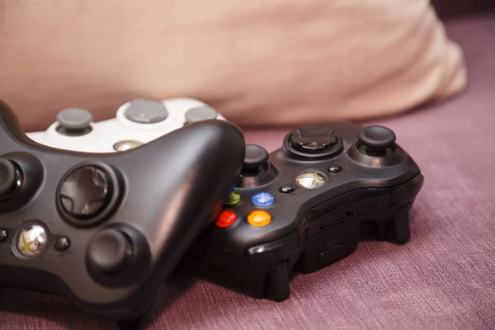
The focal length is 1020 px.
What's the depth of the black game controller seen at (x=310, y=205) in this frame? The range from the camera to the black game controller seen at (x=310, y=205) is 50.4 cm.
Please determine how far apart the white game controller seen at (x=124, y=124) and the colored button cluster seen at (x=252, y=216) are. In the real scene, the white game controller seen at (x=124, y=124) and the colored button cluster seen at (x=252, y=216) are separated by 11.3 cm, point to point.
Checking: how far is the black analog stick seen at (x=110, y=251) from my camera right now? The depth of the black analog stick seen at (x=110, y=251) is 45.1 cm.
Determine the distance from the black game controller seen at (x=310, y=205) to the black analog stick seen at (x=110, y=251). Going straight from the black game controller seen at (x=310, y=205) to the black analog stick seen at (x=110, y=251) covers 10.8 cm.
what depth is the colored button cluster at From where the picture was taken, the colored button cluster is about 49.5 cm away.
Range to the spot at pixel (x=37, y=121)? In camera coordinates, the spot at pixel (x=37, y=121) has a depth of 59.6 cm.
